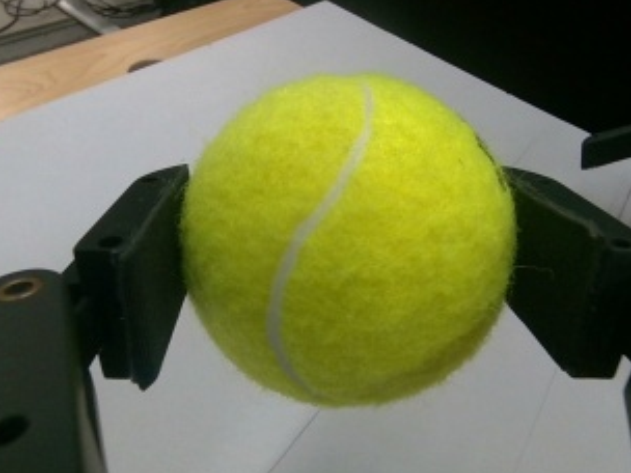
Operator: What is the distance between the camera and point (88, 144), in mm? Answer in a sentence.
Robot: Point (88, 144) is at a depth of 317 millimetres.
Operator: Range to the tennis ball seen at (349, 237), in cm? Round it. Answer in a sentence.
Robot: The camera is separated from the tennis ball seen at (349, 237) by 7 centimetres.
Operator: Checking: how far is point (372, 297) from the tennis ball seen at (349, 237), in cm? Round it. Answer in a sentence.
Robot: The distance of point (372, 297) from the tennis ball seen at (349, 237) is about 1 centimetre.
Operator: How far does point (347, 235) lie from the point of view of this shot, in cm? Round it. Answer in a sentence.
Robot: In this image, the depth of point (347, 235) is roughly 7 centimetres.
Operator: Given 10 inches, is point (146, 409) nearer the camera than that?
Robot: Yes.
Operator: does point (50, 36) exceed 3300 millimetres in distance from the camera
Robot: No.
